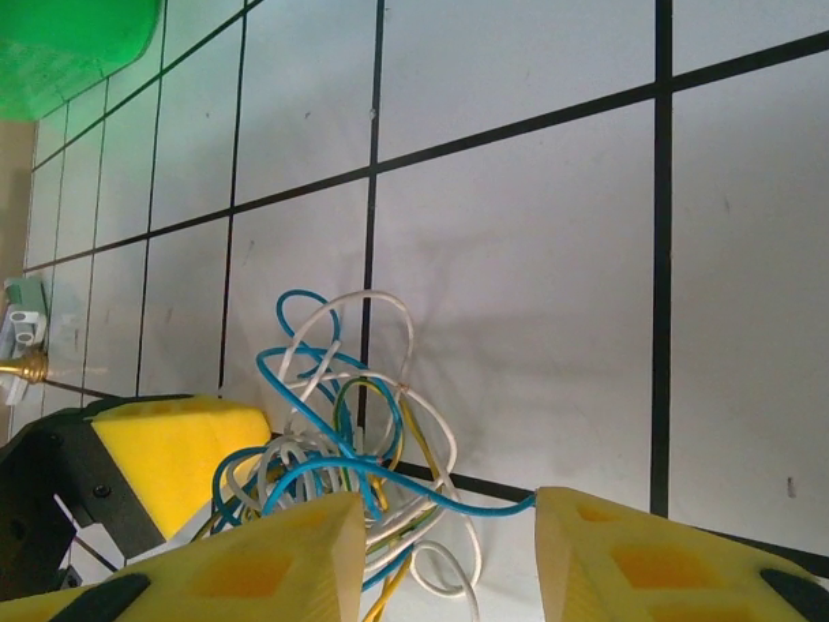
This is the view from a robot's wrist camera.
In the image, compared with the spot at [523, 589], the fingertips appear higher.
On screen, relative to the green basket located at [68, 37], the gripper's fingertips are lower.
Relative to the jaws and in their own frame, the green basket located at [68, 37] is 21.6 cm to the left, 8.1 cm up and 28.1 cm forward.
